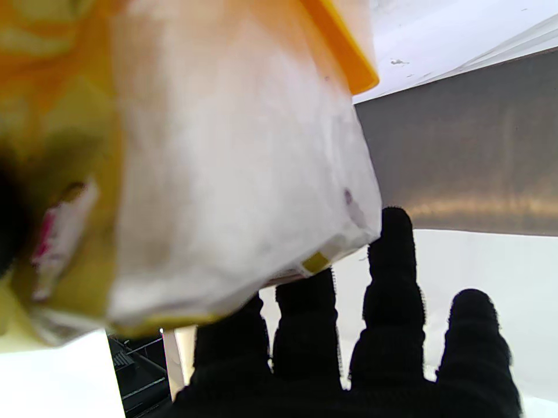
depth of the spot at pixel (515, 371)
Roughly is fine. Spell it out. thirty-four centimetres
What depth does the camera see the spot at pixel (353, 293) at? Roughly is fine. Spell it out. forty-nine centimetres
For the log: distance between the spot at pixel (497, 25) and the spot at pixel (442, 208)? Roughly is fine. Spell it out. twenty-two centimetres
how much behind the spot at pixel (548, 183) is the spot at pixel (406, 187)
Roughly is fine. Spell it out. eleven centimetres
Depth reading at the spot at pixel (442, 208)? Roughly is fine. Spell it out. thirty-eight centimetres
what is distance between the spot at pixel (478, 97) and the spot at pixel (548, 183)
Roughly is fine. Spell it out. twelve centimetres
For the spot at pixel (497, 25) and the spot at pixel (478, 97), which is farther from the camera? the spot at pixel (478, 97)
